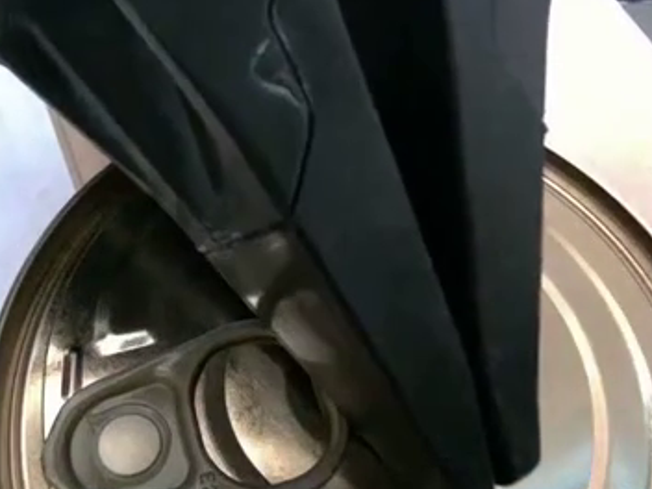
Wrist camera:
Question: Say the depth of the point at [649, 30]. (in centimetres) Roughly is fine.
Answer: 206 centimetres.

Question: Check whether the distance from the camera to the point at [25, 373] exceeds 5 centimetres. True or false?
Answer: True.

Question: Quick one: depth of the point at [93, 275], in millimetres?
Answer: 78 millimetres.

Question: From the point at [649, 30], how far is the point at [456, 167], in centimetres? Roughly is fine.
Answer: 237 centimetres.

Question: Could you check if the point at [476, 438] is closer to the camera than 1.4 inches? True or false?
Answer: False.

